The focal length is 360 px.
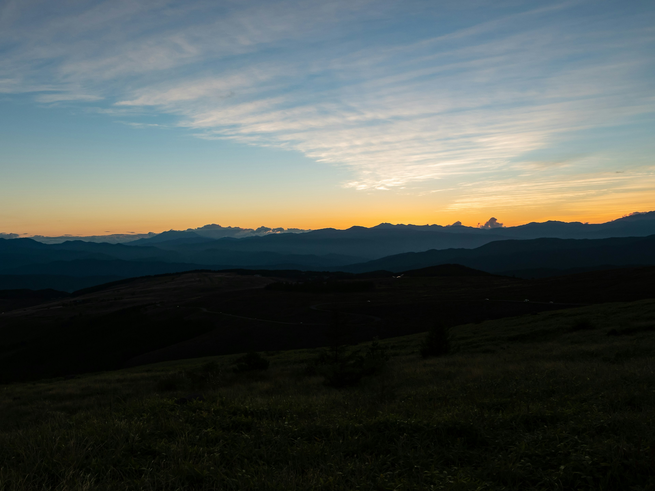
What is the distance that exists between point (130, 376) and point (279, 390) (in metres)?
20.3

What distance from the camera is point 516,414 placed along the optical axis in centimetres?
798

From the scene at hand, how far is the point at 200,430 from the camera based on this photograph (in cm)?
805

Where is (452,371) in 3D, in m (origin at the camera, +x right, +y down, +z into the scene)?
(5.64, 5.68, 16.23)

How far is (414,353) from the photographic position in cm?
3000

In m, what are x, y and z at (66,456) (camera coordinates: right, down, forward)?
(-4.66, 3.78, 6.43)

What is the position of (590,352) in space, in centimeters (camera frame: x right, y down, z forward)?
(1290, 523, 1762)

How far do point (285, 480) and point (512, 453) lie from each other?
389 cm

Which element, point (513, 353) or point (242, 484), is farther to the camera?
point (513, 353)

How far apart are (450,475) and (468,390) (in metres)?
6.11

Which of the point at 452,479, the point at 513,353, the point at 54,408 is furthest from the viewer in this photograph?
the point at 513,353

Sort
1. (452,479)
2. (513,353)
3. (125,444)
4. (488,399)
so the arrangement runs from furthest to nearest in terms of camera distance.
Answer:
(513,353) > (488,399) > (125,444) > (452,479)

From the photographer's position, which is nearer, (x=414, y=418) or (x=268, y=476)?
(x=268, y=476)

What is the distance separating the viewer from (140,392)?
19.1m

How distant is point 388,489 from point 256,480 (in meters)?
2.05

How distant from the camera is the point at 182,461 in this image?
6184mm

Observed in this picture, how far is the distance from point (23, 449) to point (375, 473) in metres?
6.63

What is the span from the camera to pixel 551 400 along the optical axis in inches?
359

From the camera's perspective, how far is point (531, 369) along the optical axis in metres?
13.8

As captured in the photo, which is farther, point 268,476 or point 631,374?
point 631,374

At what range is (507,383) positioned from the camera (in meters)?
11.6

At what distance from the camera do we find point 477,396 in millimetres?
10250

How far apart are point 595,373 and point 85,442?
14.5 metres
